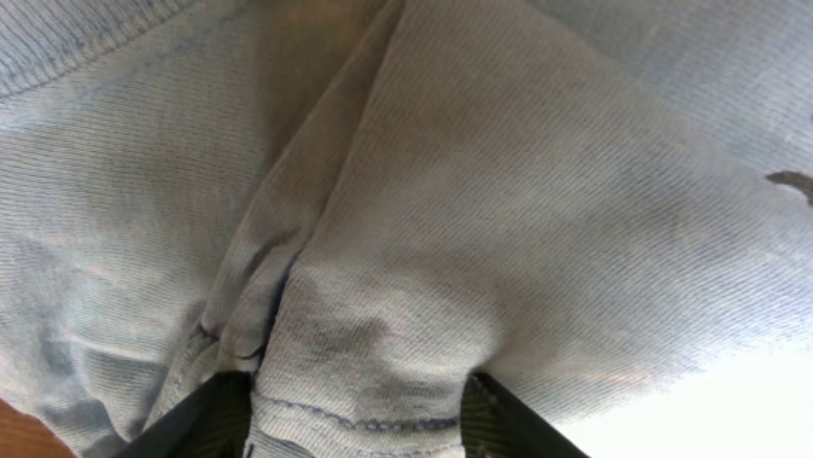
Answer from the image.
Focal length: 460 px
**Question:** Relative to my fingertips, how far to the side is the grey garment @ x=407, y=150, in inches?
**Answer:** right 0.3 inches

**Question:** My hand camera: how far up or down to the grey garment @ x=407, y=150 from my aim, in inches?
**Answer:** up 2.0 inches

**Question:** What's the distance to the grey garment @ x=407, y=150 from the camera position, in inches?
**Answer:** 2.8 inches

